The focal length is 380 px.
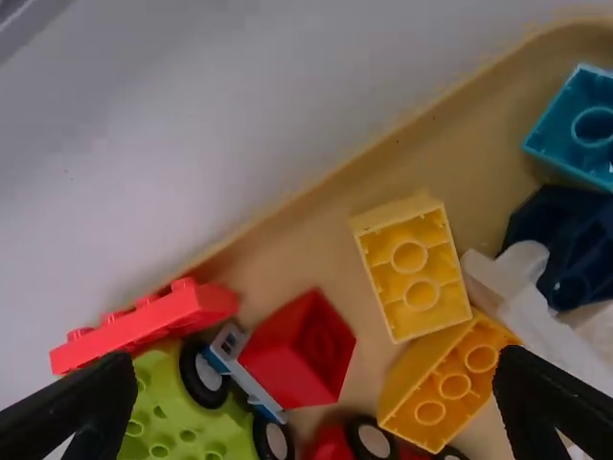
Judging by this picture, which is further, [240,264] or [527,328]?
[240,264]

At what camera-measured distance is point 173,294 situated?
0.139 metres

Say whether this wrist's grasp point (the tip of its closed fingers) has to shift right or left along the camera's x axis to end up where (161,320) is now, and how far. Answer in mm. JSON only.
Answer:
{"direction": "left", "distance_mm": 58}

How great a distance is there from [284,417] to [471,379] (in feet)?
0.272

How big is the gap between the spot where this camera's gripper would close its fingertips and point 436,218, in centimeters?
6.8

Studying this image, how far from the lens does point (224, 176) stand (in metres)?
0.149

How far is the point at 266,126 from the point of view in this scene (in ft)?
0.469

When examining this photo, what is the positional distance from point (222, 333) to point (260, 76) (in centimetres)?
10.5

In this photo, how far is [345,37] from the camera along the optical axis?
0.134 meters

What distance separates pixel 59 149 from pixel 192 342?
0.307 ft

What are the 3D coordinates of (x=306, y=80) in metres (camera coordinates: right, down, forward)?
(-0.003, -0.056, 0.138)

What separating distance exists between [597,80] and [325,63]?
0.092 m

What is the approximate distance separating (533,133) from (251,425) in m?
0.166

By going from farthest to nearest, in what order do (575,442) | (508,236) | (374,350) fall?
(374,350) > (508,236) > (575,442)

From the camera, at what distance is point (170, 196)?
0.493ft

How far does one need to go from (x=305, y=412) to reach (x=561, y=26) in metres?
0.195

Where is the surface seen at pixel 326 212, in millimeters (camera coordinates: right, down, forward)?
(5, -9, 153)

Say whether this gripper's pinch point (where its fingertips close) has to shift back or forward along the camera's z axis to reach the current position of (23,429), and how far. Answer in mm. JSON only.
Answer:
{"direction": "back", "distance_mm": 35}

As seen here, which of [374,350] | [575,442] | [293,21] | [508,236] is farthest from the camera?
[374,350]

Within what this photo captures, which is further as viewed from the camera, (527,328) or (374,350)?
(374,350)

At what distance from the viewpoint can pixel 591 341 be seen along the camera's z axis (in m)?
0.149

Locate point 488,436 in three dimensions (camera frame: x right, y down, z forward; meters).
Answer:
(0.091, 0.107, 0.195)

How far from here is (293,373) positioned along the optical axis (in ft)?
0.469

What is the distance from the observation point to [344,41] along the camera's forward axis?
0.440 feet

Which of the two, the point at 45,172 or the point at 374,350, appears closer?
the point at 45,172

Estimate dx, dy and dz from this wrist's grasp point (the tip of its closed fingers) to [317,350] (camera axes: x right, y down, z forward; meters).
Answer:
(0.001, 0.013, 0.056)

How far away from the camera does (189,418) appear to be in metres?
0.149
